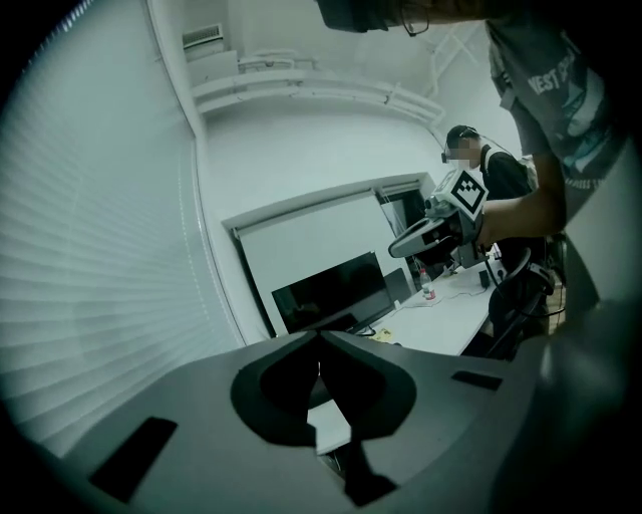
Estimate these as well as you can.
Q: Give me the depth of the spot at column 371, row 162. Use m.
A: 1.276 m.
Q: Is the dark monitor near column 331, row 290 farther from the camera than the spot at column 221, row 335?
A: Yep.
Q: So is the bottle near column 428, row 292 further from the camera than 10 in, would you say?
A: Yep.
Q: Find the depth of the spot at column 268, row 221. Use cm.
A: 109.3 cm.
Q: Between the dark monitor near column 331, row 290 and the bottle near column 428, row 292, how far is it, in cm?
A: 62.4 cm.
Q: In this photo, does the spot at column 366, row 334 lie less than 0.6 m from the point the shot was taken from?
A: Nope.
